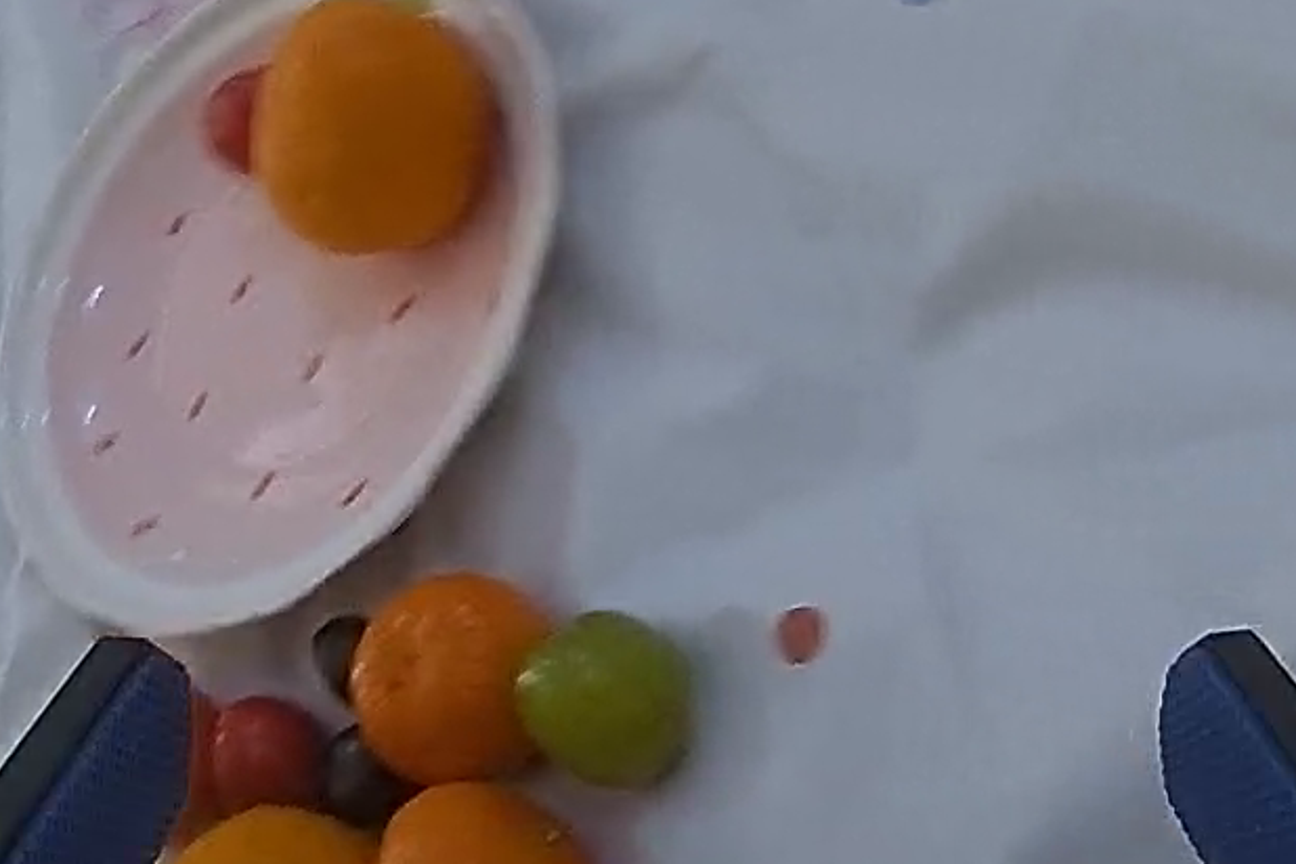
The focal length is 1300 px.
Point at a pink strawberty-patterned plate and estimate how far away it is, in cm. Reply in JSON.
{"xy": [231, 407], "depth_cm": 34.0}
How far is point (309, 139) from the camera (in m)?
0.291
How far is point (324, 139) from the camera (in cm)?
29.0
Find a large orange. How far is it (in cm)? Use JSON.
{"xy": [372, 135], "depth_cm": 28.9}
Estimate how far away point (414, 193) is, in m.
0.297
